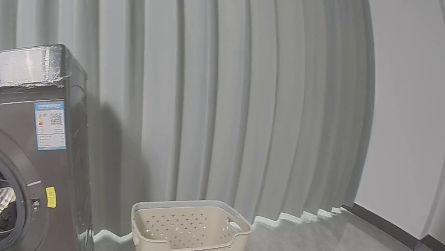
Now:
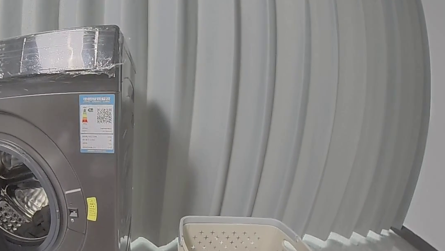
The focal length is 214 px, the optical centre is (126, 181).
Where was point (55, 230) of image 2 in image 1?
[21, 220]
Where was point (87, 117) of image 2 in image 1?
[42, 121]
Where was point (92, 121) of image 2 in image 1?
[46, 124]
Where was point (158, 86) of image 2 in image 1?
[109, 88]
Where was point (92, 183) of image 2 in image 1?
[50, 175]
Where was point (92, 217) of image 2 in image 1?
[52, 204]
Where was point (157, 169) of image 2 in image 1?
[113, 165]
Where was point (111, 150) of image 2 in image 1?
[63, 147]
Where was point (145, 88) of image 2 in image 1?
[98, 90]
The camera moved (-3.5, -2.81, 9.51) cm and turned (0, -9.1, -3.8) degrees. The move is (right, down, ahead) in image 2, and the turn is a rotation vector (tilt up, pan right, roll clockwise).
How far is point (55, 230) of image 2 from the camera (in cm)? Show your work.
Same point in image 1: (21, 220)
Lens distortion: too large to triangulate
Estimated depth ≈ 49.5 cm
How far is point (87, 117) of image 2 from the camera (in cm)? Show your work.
Same point in image 1: (42, 121)
Lens distortion: too large to triangulate
Estimated depth ≈ 39.1 cm
